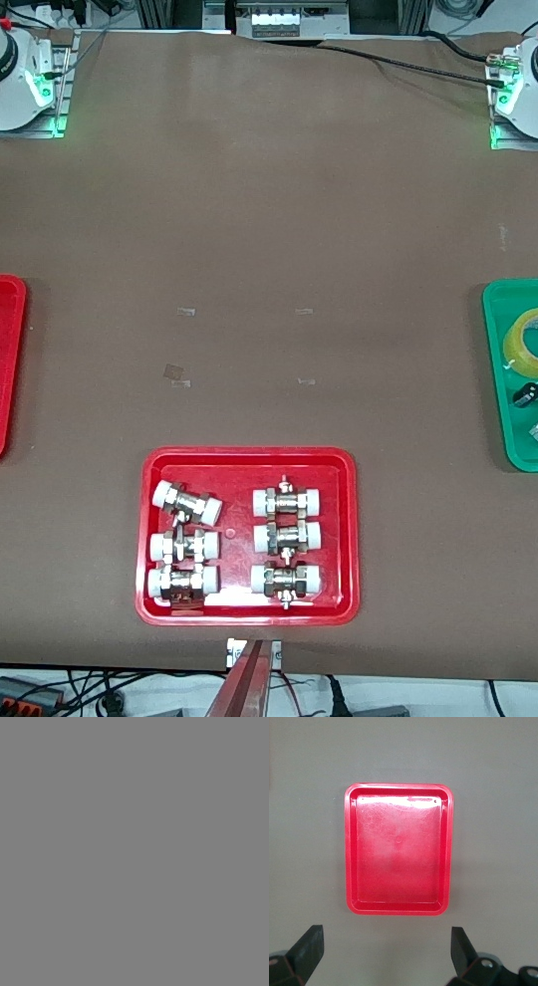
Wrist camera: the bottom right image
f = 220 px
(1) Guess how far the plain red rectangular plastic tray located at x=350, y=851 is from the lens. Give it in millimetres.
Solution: 544 millimetres.
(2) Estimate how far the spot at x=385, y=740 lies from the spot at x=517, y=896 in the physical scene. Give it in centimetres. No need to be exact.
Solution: 54 centimetres.
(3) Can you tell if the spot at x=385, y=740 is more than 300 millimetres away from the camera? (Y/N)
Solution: Y.
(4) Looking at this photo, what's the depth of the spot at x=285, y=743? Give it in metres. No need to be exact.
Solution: 0.54 metres.
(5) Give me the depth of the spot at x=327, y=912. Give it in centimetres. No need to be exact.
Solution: 59 centimetres.
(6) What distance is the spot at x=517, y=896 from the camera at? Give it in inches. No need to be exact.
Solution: 23 inches.
